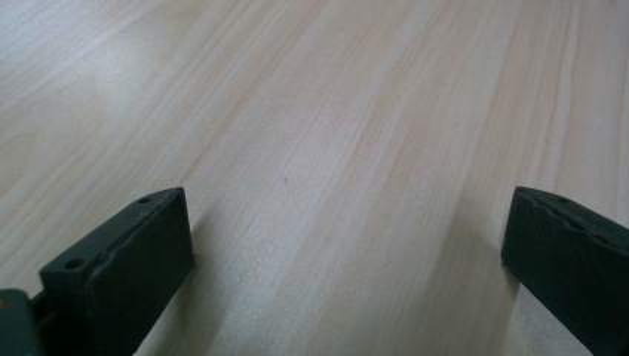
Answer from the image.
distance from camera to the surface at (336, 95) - 12.6 centimetres
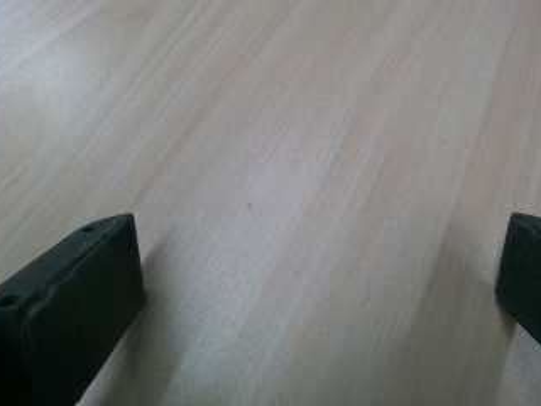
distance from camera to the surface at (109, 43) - 14.2 centimetres
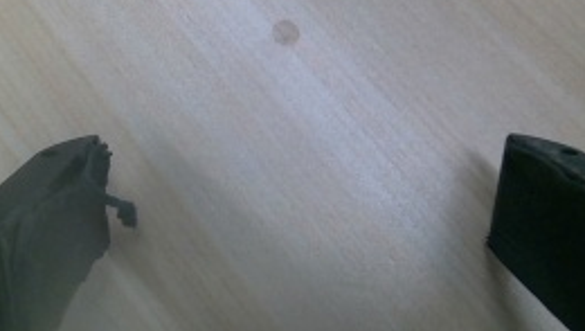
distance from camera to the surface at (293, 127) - 10.9 centimetres
